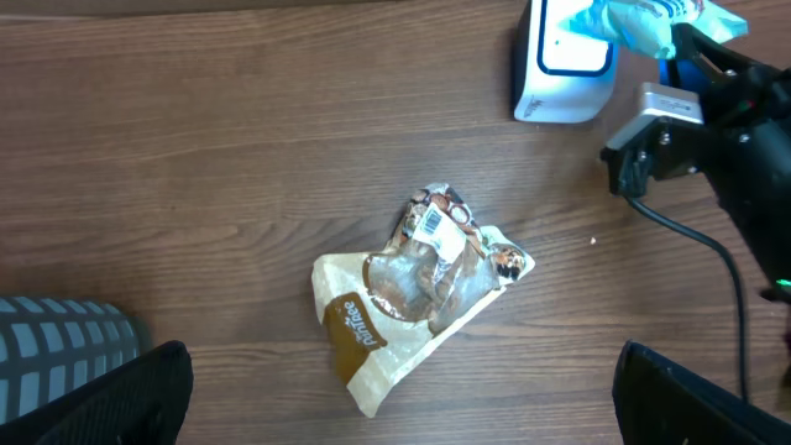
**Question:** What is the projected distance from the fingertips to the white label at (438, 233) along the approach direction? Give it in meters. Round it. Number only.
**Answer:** 0.26

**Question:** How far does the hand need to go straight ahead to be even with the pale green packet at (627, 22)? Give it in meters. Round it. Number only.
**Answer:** 0.28

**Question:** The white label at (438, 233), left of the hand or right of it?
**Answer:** right

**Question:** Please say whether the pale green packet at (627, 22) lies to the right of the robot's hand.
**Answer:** Yes.

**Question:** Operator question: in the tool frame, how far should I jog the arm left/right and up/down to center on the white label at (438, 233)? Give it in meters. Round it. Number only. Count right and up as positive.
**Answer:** (0.04, -0.10)

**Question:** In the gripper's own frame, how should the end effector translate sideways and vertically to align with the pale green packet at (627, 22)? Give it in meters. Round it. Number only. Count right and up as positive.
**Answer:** (0.18, 0.08)

